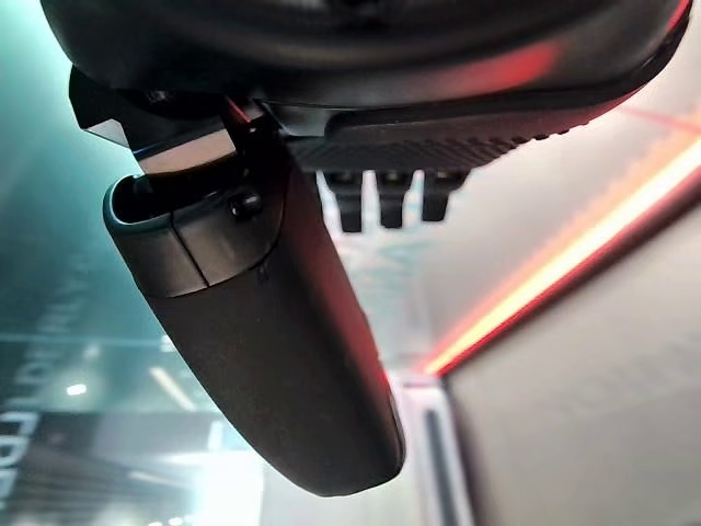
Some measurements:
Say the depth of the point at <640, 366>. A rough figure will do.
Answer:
65cm
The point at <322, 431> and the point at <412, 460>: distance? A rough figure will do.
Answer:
117cm
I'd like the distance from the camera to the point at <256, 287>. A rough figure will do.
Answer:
6cm
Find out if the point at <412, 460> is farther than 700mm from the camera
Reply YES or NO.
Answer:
YES
